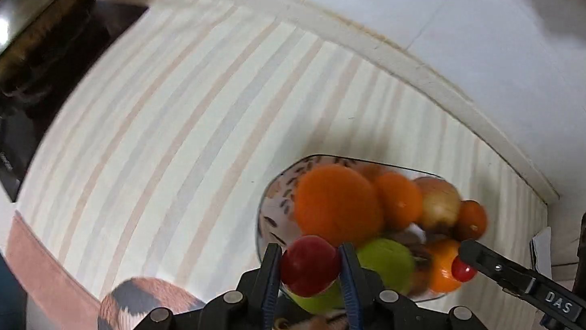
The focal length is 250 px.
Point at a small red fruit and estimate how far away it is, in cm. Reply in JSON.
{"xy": [309, 265], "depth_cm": 11.0}
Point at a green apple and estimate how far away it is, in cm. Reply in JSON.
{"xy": [387, 262], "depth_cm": 16.9}
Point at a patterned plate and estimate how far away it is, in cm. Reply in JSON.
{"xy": [271, 209], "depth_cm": 23.6}
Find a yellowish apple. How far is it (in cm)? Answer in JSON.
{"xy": [439, 203], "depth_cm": 23.8}
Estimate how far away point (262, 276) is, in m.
0.095
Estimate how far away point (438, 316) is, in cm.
6.7
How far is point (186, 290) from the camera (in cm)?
21.3
